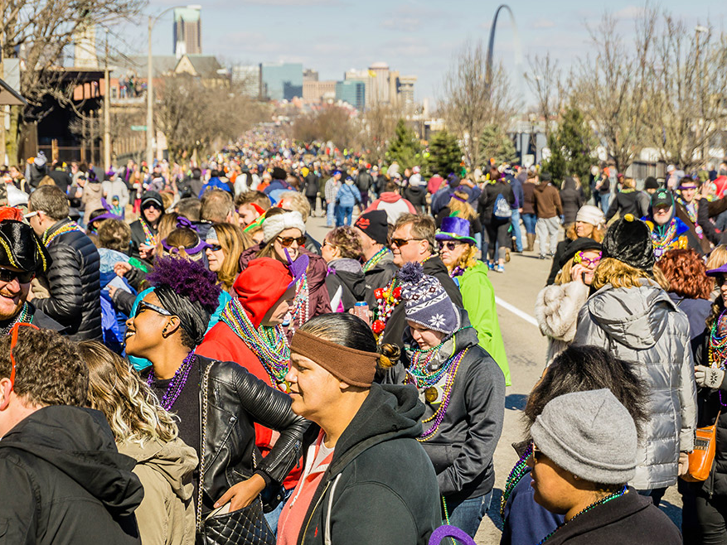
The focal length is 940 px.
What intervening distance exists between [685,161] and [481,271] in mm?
28867

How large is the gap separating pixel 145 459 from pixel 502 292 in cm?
1405

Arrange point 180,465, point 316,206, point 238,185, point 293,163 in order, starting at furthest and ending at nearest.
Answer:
point 293,163 > point 316,206 > point 238,185 > point 180,465

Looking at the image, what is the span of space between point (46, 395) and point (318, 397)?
2.84 ft

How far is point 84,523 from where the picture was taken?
2608 mm

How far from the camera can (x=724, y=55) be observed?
3196cm

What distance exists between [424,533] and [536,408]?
2.06 feet

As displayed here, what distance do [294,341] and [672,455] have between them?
208cm

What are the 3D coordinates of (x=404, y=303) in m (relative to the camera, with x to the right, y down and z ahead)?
(0.20, 0.15, 4.60)

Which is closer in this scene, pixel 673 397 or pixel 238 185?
pixel 673 397

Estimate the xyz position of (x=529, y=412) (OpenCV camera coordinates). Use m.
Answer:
(0.57, 0.48, 3.20)

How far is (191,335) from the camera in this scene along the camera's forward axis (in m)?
4.26

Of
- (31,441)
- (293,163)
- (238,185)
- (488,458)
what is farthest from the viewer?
(293,163)

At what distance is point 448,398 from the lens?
172 inches

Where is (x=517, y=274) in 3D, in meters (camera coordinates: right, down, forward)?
(3.15, 0.04, 19.19)

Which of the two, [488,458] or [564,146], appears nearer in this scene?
[488,458]

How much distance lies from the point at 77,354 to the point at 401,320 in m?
2.71

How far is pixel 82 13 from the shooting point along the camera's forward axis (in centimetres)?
2123

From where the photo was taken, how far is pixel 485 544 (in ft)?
19.7

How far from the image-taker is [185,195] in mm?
16527

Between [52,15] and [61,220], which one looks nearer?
[61,220]

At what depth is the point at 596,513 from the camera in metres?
2.64

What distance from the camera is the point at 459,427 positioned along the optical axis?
14.3 ft
